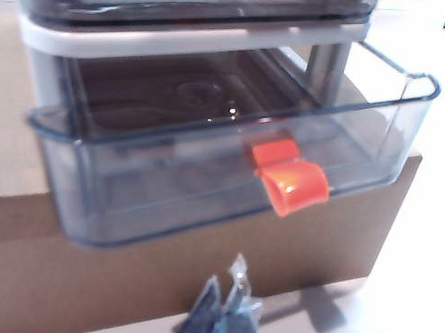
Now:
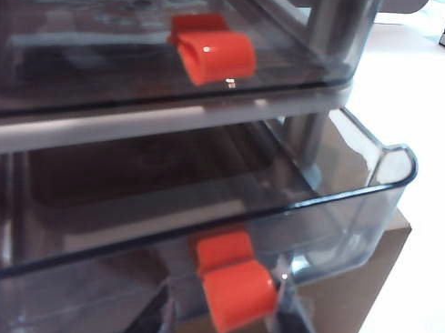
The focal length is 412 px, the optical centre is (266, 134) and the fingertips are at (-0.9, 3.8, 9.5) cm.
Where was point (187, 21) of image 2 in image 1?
out of view
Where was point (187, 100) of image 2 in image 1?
[233, 23]
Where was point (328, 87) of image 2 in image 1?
[350, 21]
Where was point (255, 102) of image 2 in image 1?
[289, 29]
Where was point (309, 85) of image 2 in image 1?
[334, 18]
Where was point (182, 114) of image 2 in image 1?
[230, 35]
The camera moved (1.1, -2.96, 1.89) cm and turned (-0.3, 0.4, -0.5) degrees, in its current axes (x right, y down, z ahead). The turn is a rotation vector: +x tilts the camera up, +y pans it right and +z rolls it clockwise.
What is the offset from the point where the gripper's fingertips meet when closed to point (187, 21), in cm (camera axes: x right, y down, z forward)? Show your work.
Same point in image 1: out of view, so can't triangulate
Depth by eye ≈ 10.8 cm
Right of the camera = (x − centre x) × depth / focal length = (187 − 266) × 10.8 / 412 = -2.1 cm
Down from the camera = (y − centre y) × depth / focal length = (21 − 134) × 10.8 / 412 = -3.0 cm
From the fingertips = (right, down, depth) − fingertips = (-2.1, -3.0, 10.8) − (-0.9, 3.8, 9.5) = (-1.2, -6.8, 1.3) cm
Would closing now pinch that exact spot? no
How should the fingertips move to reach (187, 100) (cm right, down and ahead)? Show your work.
Same point in image 1: (233, 23)
Lens distortion: small
Corrected for the turn = (233, 23) rotated by (0.3, -0.4, 0.5) degrees = (231, 20)
Parallax in y = 20 − 100 = -80 px
Pixels from centre = 20 − 134 = -114 px
Depth = (focal length × move down − pixels from centre × move ahead) / parallax = (412 × (-2.96) − (-114) × 1.89) / (-80) = (-1219.52 − (-215.46)) / (-80) = -1004.06 / (-80) = 12.6 cm
Right of the camera = (x − centre x) × depth / focal length = (187 − 266) × 12.6 / 412 = -2.4 cm
Down from the camera = (y − centre y) × depth / focal length = (100 − 134) × 12.6 / 412 = -1.0 cm
From the fingertips = (right, down, depth) − fingertips = (-2.4, -1.0, 12.6) − (-0.9, 3.8, 9.5) = (-1.5, -4.8, 3.1) cm
Would closing now pinch that exact spot? no
